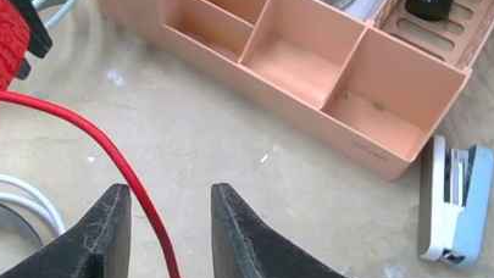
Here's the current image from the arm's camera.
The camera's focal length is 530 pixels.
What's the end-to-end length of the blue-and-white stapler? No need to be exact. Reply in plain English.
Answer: Best guess, 9 centimeters.
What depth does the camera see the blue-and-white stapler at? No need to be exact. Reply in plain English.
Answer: I'd estimate 43 centimeters.
